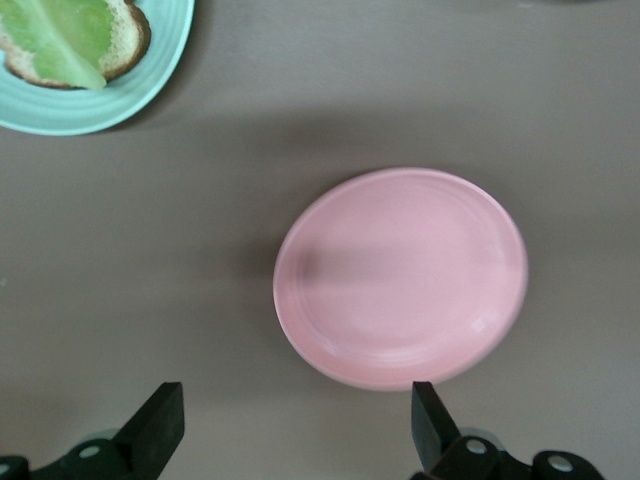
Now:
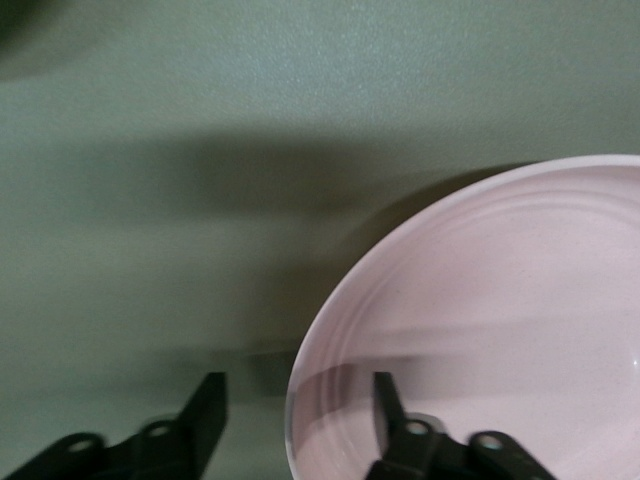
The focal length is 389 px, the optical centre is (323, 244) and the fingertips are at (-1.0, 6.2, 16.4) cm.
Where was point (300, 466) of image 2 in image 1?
[281, 311]
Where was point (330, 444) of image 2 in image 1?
[296, 303]
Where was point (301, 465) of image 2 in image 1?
[281, 310]
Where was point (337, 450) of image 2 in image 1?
[299, 307]
